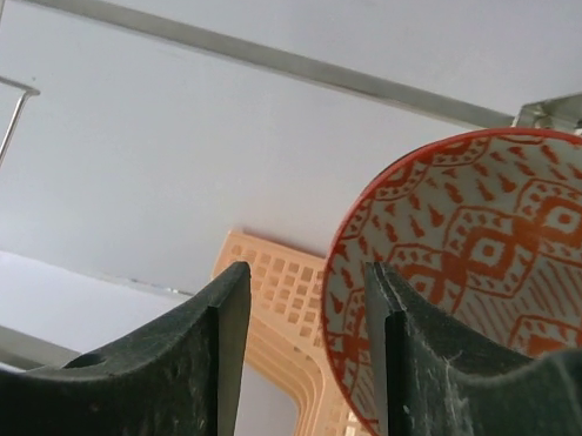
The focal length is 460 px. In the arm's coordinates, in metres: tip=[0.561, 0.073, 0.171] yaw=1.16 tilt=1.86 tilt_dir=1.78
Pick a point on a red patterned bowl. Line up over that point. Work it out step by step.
Red patterned bowl: at (515, 268)
Going straight down, the gripper lands at: (329, 277)
Error right in the image ≈ 0.024 m
Error up in the image ≈ 0.007 m
Image right, in the arm's axes = (cos(yaw), sin(yaw)) = (cos(1.16), sin(1.16)) = (0.399, 0.917)
Image up, in the arm's axes = (-sin(yaw), cos(yaw)) = (-0.917, 0.399)
Move = error right × image right + error up × image up = 0.024 × (0.399, 0.917) + 0.007 × (-0.917, 0.399) = (0.003, 0.025) m
Goal = tip + move = (0.561, 0.073) + (0.003, 0.025) = (0.564, 0.098) m
Distance to move = √(0.003² + 0.025²) = 0.025 m
Lined up before the move (within 0.02 m)? 0.025 ≥ 0.02, so no
